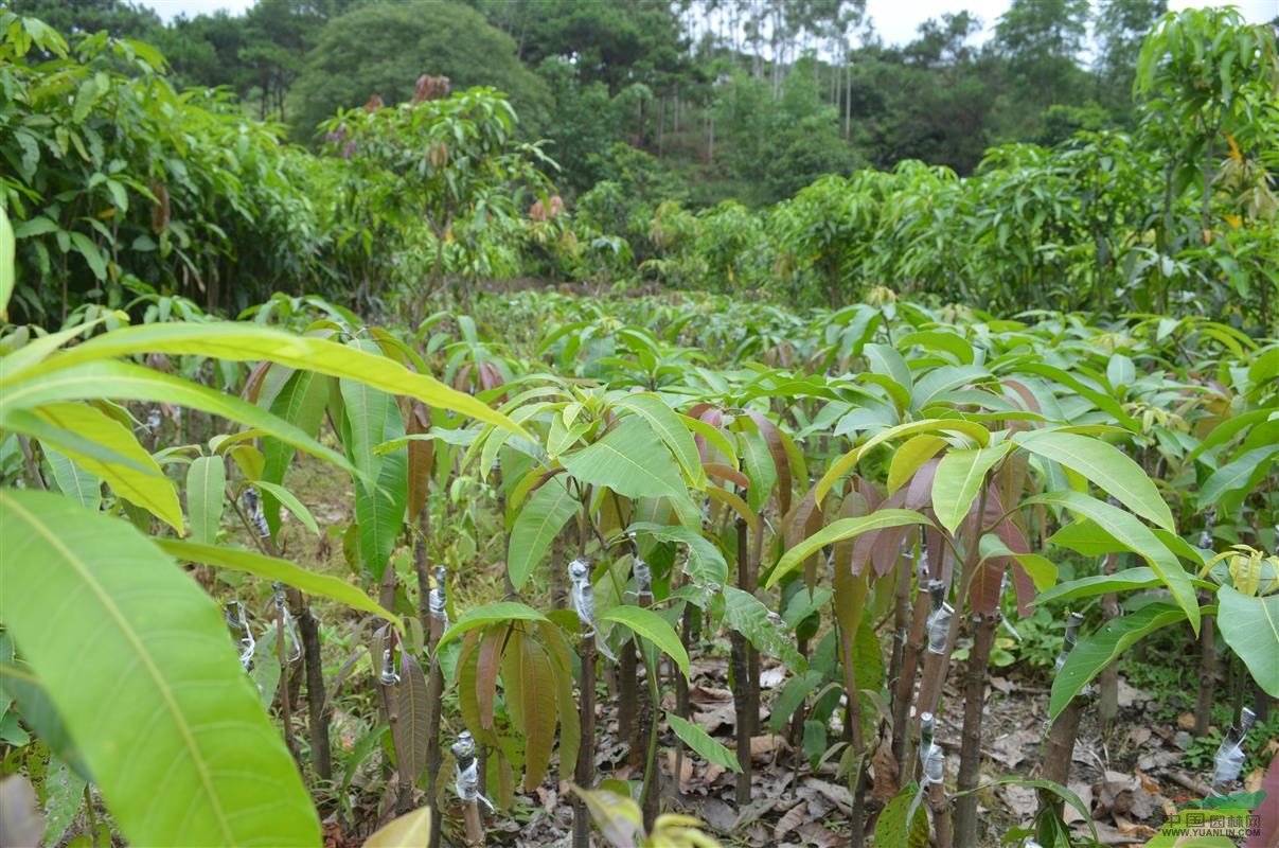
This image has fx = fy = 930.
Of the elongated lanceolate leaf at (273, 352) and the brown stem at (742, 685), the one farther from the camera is the brown stem.
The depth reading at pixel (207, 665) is 31 cm.
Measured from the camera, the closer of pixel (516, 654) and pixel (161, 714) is pixel (161, 714).
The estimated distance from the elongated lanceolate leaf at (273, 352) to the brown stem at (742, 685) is 60 cm.
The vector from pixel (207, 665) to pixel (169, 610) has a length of 2 cm.
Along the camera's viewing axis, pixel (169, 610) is 31 cm out.
